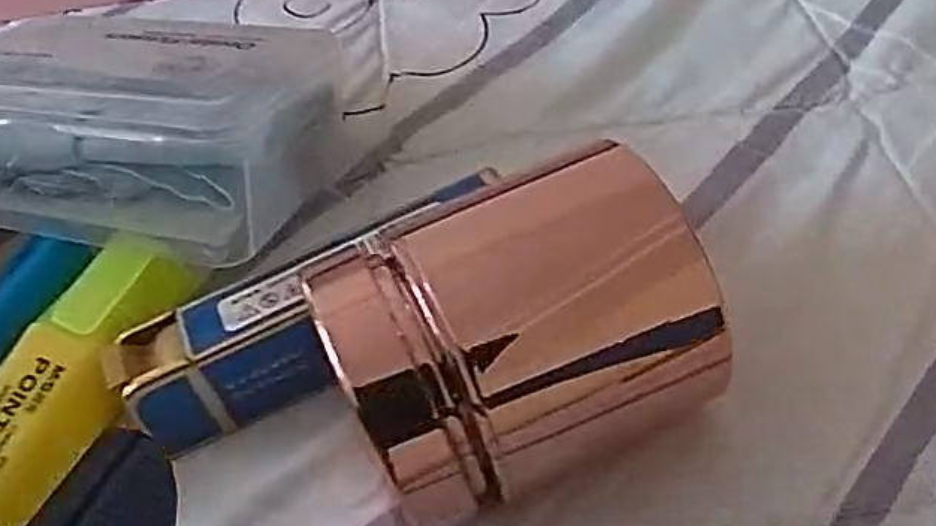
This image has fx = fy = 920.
Input: If you widened the canvas to add room next to the rose-gold cylinder near (543,338) on the side away from the blue tube, which edge would you extend, right or left?
Output: Right
Input: Which way, right or left, is the correct direction to pan the camera to centre the blue tube?
Output: Left
